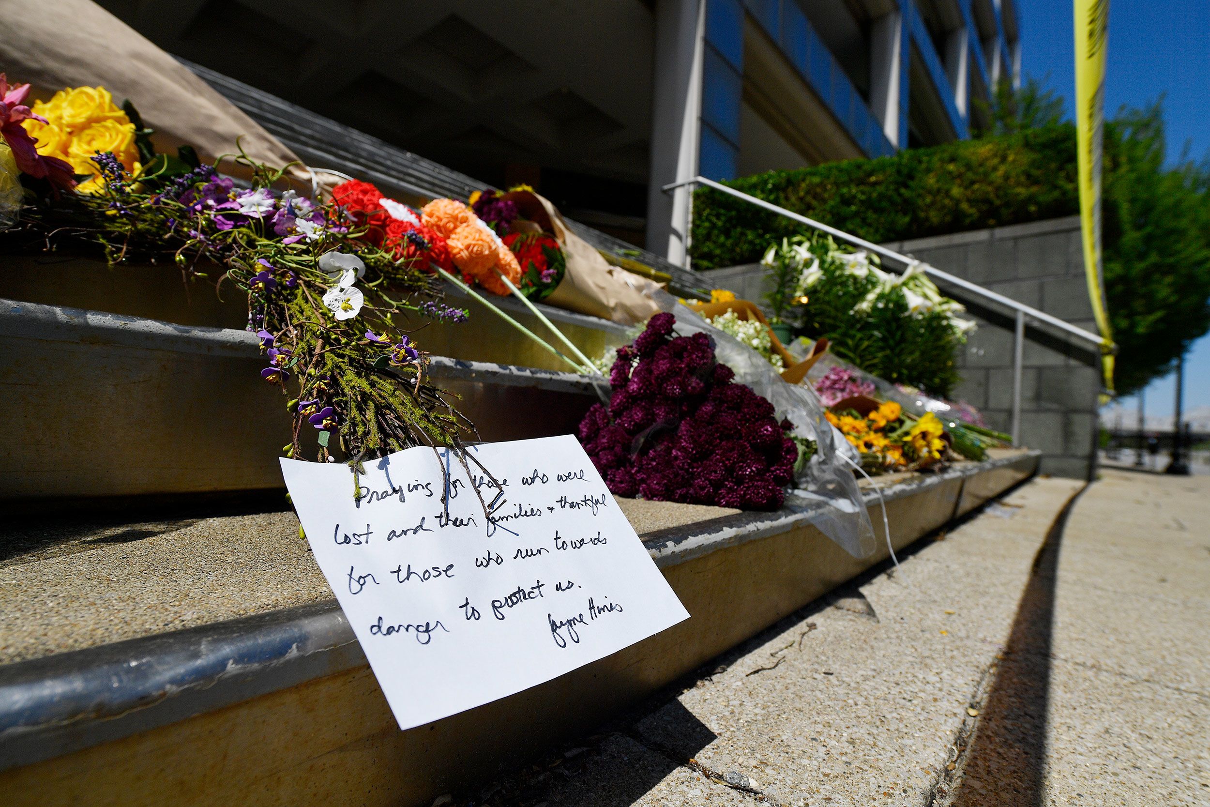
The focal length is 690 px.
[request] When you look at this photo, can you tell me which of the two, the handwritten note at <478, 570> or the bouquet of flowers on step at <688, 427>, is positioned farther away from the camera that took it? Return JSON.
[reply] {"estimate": "bouquet of flowers on step"}
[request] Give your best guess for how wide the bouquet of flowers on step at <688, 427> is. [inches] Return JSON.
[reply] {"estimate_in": 8.1}
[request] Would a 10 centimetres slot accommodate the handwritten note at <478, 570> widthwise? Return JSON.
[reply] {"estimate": false}
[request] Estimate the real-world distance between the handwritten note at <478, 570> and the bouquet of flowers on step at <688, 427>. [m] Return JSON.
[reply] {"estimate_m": 0.311}
